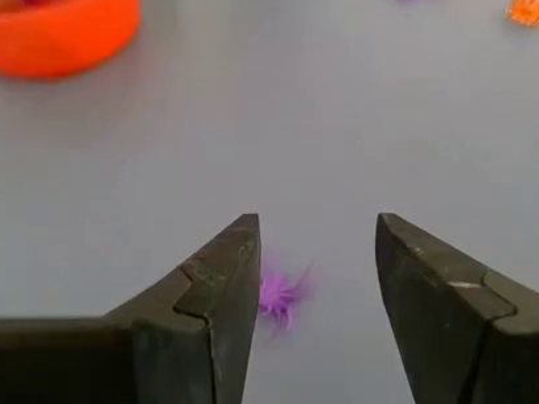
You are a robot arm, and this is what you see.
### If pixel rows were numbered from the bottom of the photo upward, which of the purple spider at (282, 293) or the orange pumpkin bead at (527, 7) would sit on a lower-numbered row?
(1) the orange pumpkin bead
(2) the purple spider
2

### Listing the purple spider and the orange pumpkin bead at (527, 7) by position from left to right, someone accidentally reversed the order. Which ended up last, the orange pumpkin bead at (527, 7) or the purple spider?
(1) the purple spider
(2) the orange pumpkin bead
1

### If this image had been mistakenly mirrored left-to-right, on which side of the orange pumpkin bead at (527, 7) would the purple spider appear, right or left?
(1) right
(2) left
1

